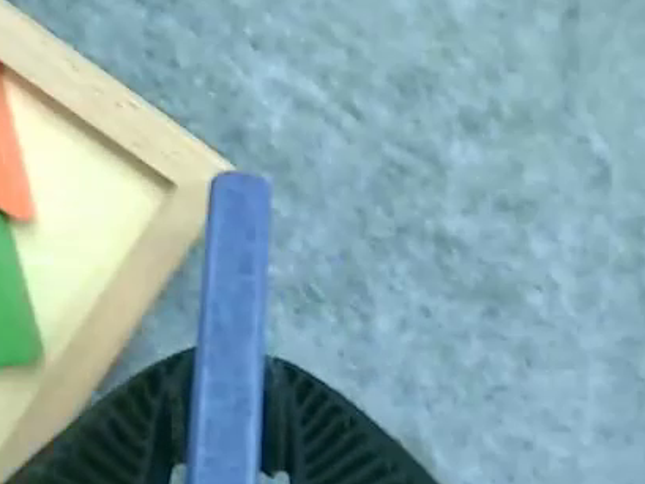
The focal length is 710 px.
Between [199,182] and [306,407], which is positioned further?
[199,182]

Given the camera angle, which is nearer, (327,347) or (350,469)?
(350,469)

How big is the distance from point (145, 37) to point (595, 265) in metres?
0.111

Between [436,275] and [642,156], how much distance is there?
0.166ft

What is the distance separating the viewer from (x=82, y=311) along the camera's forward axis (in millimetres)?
157

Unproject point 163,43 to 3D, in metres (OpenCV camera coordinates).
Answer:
(-0.033, -0.042, 0.147)

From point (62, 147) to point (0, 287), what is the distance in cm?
3.3

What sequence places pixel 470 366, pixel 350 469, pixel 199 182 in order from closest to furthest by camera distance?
1. pixel 350 469
2. pixel 199 182
3. pixel 470 366

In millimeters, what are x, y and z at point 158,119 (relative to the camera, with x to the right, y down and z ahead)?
(-33, -25, 142)

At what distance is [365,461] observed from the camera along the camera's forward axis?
0.099m

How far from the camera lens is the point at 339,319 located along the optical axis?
0.163 meters

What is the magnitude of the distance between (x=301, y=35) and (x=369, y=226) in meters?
0.044

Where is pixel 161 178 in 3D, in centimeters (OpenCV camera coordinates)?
(-3.4, -1.3, 14.8)

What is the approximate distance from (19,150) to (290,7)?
6.4 centimetres

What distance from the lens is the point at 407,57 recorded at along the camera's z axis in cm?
15.1

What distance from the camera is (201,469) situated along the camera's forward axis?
4.00 inches

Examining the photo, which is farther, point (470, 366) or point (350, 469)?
point (470, 366)

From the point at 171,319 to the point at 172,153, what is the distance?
0.131 ft

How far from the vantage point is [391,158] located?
15.6cm

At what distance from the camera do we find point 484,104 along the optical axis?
0.155 m

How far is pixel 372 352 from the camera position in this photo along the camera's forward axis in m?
0.165

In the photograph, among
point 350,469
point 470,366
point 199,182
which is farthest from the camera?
point 470,366

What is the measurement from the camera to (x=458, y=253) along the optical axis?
0.530 ft
